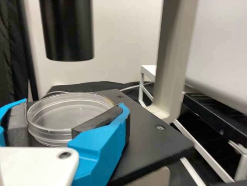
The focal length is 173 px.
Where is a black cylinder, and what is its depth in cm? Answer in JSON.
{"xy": [67, 31], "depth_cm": 13.5}
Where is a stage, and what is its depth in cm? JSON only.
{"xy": [154, 143], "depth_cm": 16.3}
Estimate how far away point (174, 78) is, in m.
0.218
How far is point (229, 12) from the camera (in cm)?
24.9
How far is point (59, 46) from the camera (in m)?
0.139
